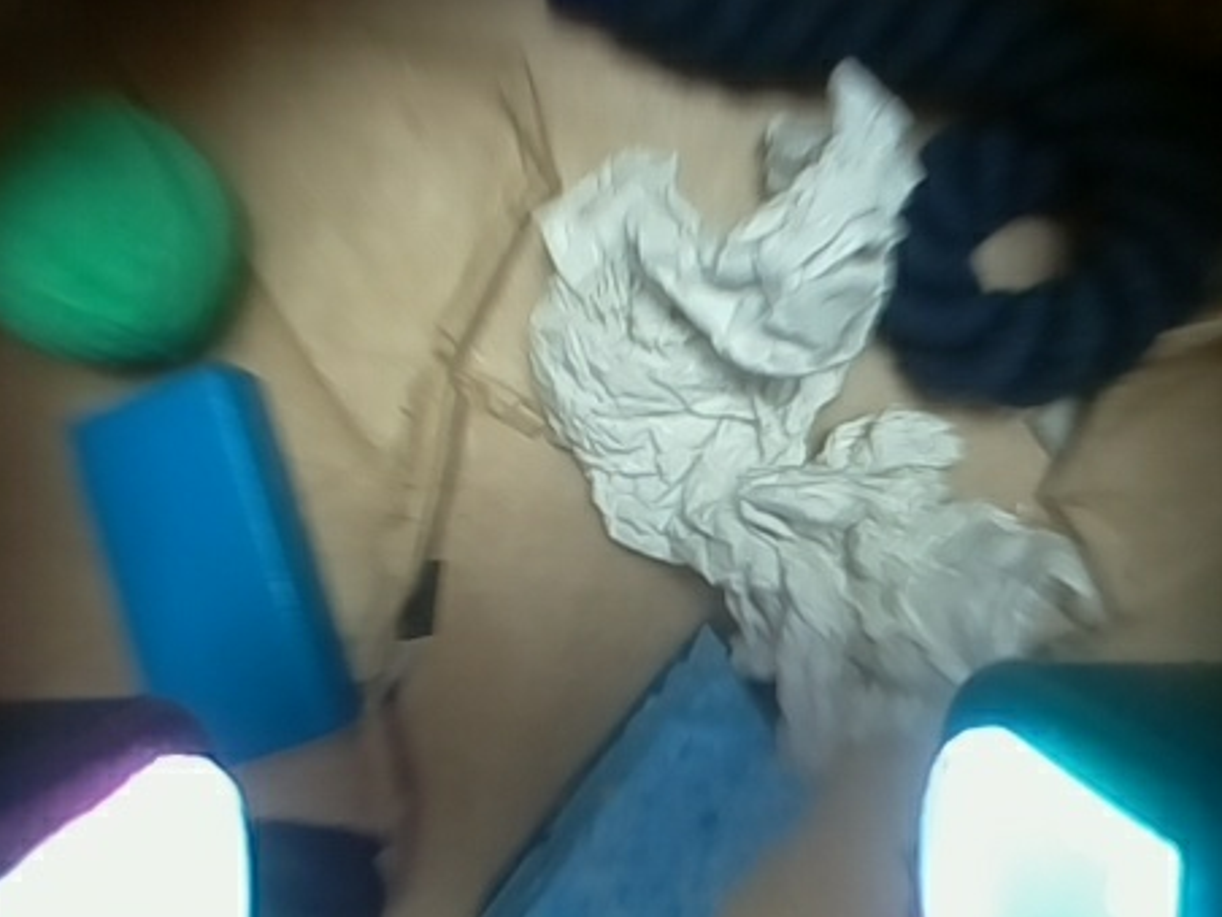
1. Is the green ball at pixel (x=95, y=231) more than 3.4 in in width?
No
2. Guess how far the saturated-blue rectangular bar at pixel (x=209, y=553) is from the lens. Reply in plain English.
5.5 in or so.
